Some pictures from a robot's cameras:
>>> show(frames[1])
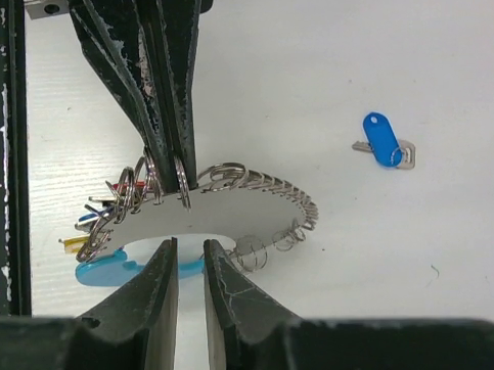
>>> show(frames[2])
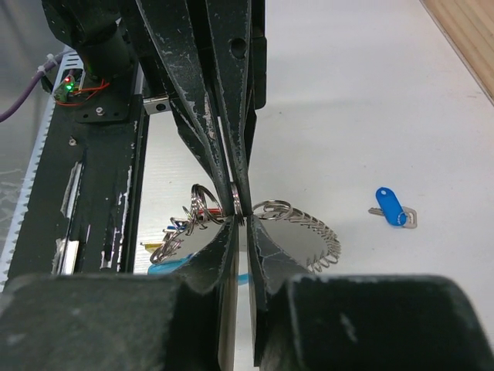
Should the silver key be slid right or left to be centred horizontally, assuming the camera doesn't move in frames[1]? left
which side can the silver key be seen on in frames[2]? right
